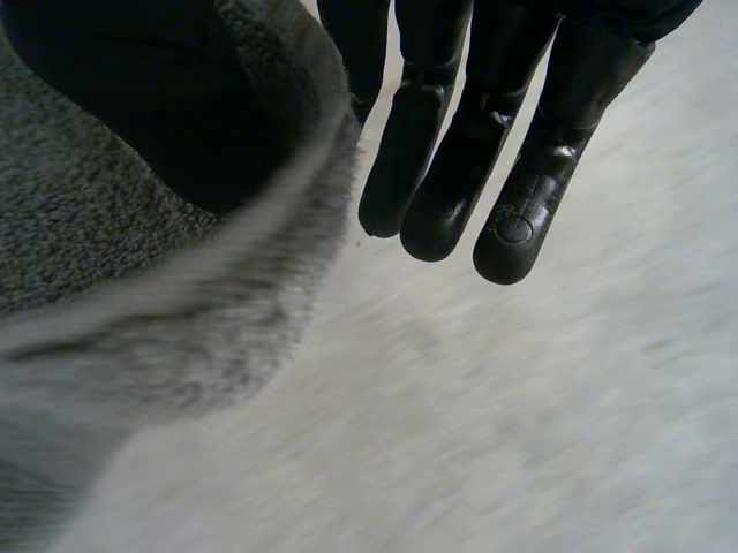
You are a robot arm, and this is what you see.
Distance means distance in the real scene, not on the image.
dist point x=501, y=322 to point x=167, y=494: 41.6 centimeters
shallower of point x=691, y=355 and point x=167, y=494: point x=167, y=494
depth at point x=546, y=318: 57.6 centimeters
depth reading for point x=620, y=267: 61.5 centimeters
depth at point x=359, y=293: 53.8 centimeters
